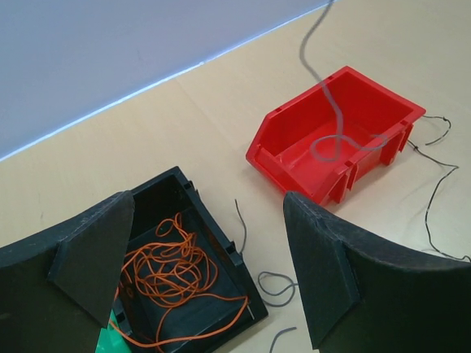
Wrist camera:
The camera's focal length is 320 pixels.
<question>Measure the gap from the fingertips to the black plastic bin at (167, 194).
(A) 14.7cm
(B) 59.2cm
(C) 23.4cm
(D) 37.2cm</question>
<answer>(C) 23.4cm</answer>
